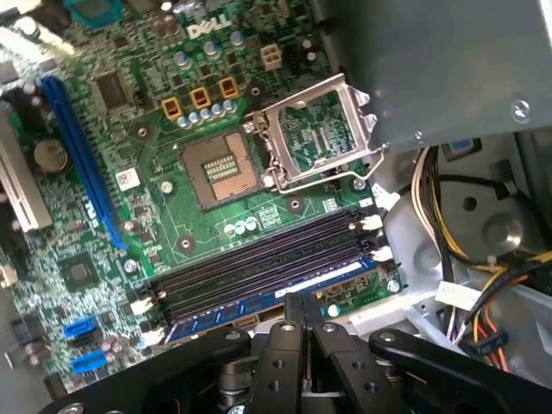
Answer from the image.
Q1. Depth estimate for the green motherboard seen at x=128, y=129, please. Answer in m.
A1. 0.211

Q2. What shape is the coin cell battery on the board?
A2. Round and flat

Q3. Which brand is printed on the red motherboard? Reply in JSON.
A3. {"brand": "DELL", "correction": "The motherboard is green, not red."}

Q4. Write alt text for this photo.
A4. A black robotic gripper reaches toward a green Dell motherboard with an open CPU socket inside a metal computer case.

